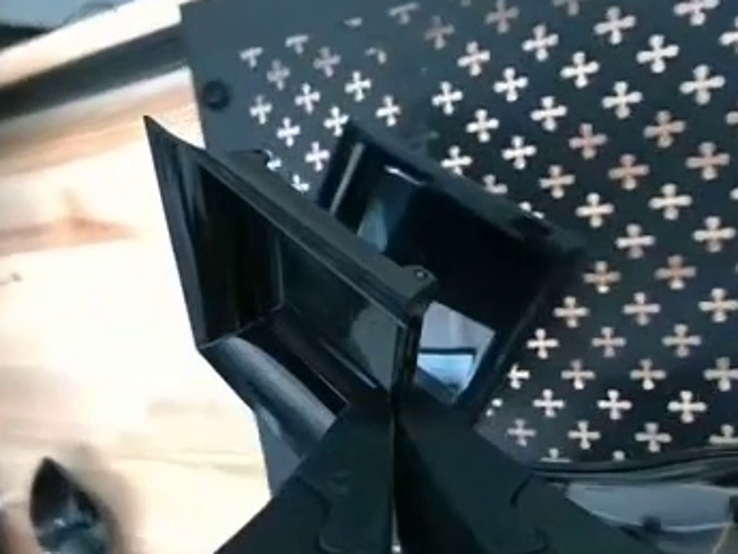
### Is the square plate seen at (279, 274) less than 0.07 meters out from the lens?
nope

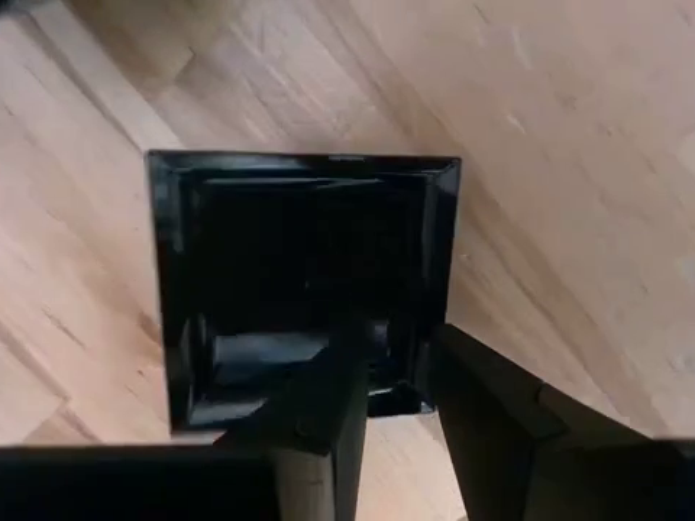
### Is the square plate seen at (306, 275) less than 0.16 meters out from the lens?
yep

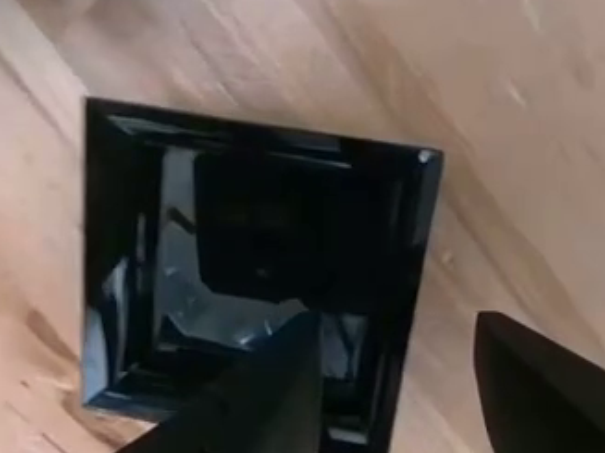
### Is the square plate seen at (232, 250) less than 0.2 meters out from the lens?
yep

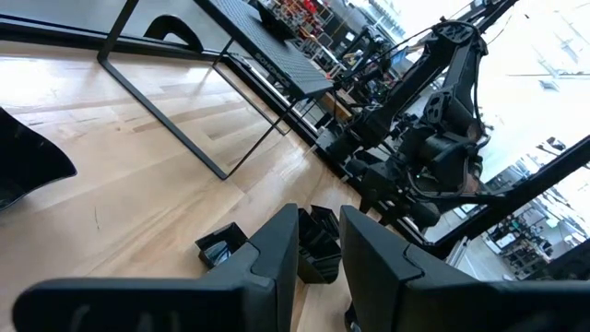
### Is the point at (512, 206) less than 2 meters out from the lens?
yep

